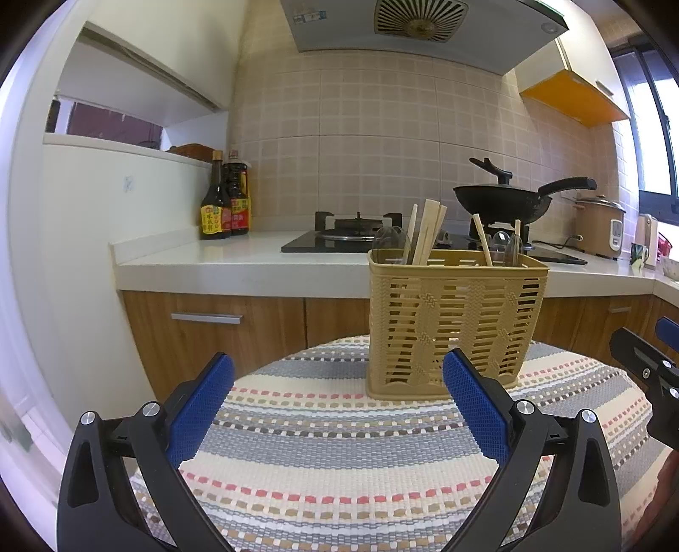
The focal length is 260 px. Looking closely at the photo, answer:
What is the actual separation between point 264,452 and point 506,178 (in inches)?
33.03

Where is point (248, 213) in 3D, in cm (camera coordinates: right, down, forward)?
(-30.8, -23.1, 82.5)

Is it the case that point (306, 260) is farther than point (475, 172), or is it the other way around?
point (475, 172)

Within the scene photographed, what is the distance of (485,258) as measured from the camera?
0.267m

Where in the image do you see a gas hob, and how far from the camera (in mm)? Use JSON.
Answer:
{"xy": [352, 237], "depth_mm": 580}

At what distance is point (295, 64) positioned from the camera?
0.757 meters

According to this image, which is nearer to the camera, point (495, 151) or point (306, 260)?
point (306, 260)

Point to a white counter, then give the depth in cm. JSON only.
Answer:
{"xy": [238, 267], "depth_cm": 36.6}

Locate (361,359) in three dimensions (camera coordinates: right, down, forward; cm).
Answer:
(2.9, 10.0, 32.8)

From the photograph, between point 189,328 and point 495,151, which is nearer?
point 189,328

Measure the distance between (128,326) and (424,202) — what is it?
984mm

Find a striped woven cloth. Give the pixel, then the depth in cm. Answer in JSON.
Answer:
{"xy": [339, 458], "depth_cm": 18.5}

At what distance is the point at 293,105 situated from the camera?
81.2 centimetres

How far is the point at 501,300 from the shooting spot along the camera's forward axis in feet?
0.684

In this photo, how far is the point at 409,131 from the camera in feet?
2.729

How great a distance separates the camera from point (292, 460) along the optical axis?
0.181 metres

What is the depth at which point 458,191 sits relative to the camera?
2.166 ft

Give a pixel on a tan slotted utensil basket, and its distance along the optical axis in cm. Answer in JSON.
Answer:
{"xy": [454, 322], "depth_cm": 21.9}

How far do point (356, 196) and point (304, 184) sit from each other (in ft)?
0.639

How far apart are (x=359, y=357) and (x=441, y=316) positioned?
14.9cm

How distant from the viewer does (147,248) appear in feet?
1.554
